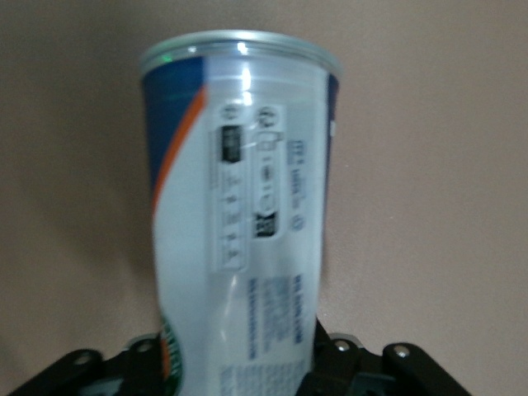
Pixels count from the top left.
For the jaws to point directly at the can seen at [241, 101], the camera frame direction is up.
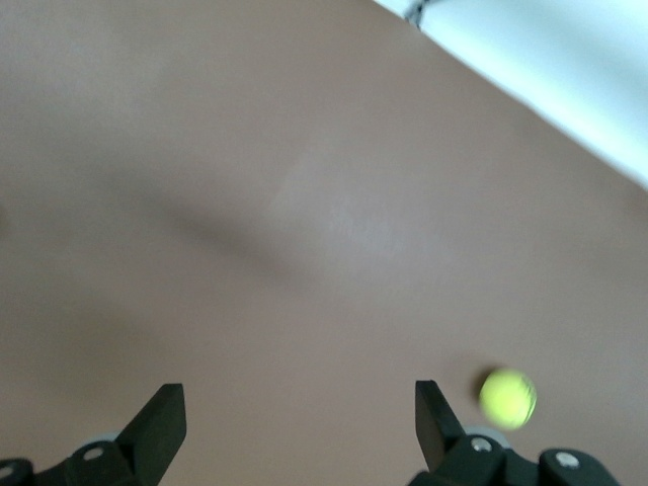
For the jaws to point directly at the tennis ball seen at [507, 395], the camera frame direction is down.
